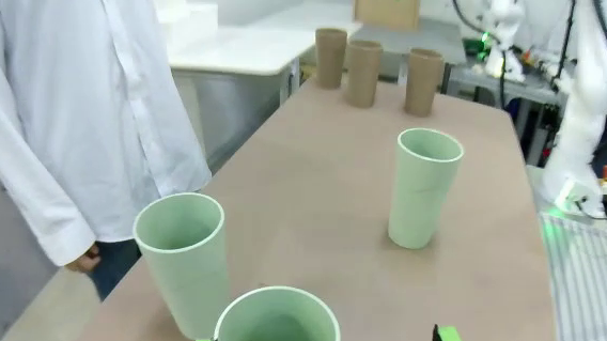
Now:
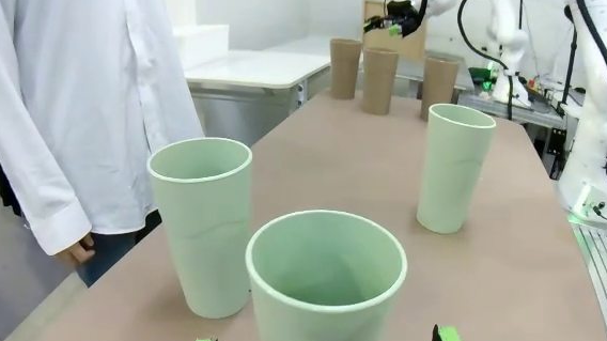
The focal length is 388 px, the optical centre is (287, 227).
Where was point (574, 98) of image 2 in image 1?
[568, 72]
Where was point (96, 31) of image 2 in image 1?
[82, 56]
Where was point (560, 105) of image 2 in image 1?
[554, 80]
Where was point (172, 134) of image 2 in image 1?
[166, 141]
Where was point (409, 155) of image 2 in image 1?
[389, 158]
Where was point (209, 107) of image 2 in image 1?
[202, 83]
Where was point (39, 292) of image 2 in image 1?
[44, 274]
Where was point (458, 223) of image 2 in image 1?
[426, 238]
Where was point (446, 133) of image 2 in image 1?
[411, 165]
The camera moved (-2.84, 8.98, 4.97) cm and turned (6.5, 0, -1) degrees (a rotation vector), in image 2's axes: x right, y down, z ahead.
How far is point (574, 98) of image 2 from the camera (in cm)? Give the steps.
Match in image 1: (568, 72)
Lens distortion: too large to triangulate
Estimated depth: about 193.9 cm
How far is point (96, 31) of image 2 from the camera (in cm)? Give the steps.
Match in image 1: (82, 56)
Lens distortion: too large to triangulate
Estimated depth: about 51.7 cm
